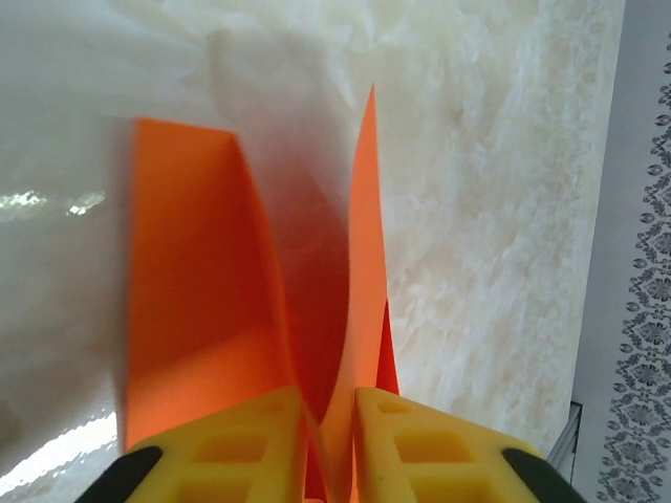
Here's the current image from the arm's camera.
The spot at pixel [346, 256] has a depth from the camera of 15 centimeters.
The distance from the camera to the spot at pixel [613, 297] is 55 centimeters.
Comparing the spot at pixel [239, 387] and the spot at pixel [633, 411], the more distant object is the spot at pixel [633, 411].
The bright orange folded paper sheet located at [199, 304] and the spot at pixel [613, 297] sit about 61 centimeters from each other.
